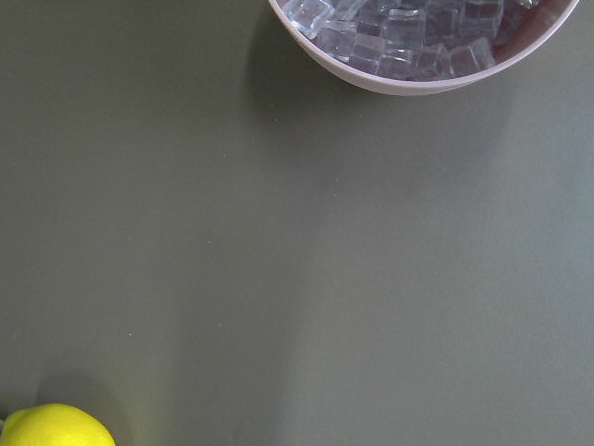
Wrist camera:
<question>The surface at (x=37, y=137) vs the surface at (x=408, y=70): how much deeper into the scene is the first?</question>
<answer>7.5 centimetres</answer>
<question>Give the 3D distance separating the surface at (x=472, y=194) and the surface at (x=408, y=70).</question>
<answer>11.1 centimetres</answer>
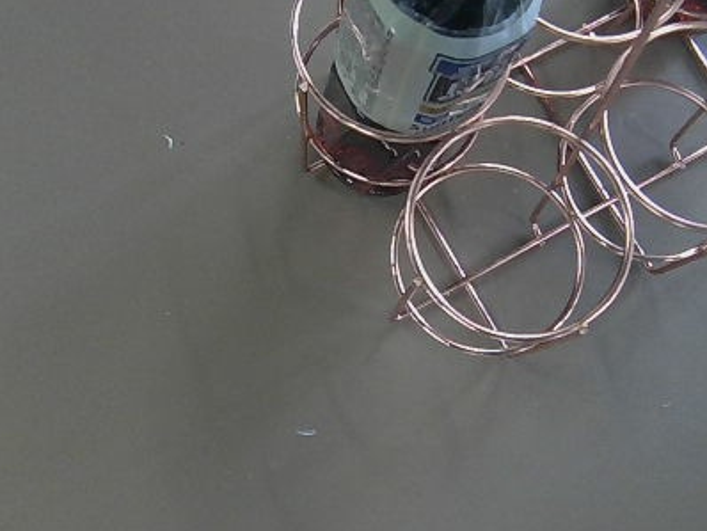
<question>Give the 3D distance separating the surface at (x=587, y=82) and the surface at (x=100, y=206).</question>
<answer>26.2 centimetres</answer>
